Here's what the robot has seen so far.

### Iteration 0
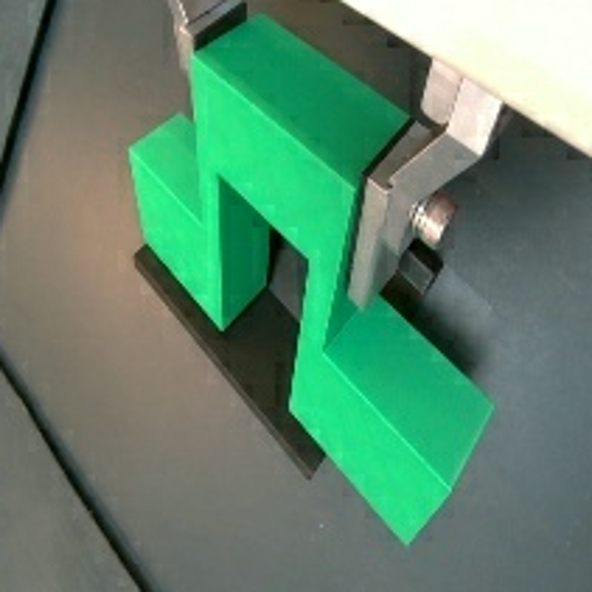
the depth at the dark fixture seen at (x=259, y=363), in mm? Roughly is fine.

208

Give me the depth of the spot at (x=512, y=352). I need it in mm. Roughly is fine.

192

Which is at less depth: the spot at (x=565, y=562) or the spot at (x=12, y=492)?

spot at (x=565, y=562)

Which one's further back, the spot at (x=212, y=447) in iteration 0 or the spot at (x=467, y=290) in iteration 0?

spot at (x=212, y=447) in iteration 0


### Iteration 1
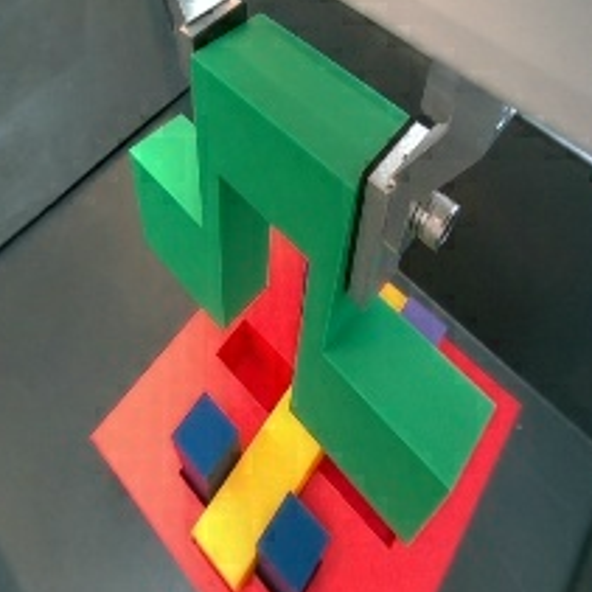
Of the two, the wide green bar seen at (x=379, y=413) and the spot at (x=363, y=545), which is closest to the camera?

wide green bar seen at (x=379, y=413)

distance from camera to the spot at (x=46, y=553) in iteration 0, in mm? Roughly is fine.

275

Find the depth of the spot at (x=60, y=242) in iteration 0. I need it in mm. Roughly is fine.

290

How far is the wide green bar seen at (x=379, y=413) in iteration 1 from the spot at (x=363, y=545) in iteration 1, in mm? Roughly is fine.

181

